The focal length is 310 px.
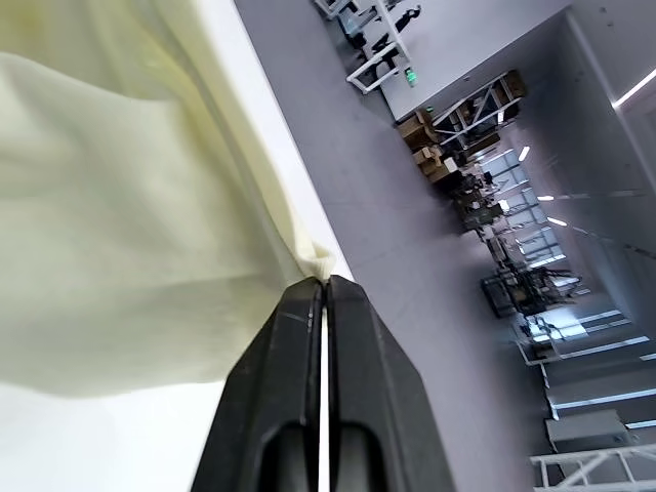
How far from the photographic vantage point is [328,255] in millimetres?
91

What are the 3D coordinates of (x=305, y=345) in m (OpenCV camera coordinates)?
(-0.005, 0.017, 0.065)

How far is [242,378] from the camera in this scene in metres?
0.061

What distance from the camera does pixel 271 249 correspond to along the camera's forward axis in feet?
0.318

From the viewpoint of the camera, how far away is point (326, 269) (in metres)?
0.089

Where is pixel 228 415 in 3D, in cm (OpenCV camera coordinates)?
(-1.8, 2.8, 5.7)

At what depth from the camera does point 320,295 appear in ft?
0.270

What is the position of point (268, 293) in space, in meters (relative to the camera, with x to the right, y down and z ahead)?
(-0.019, 0.010, 0.100)

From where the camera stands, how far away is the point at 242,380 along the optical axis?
0.200 feet

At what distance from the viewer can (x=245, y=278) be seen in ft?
0.334

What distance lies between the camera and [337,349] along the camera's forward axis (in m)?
0.063

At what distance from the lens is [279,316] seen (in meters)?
0.071
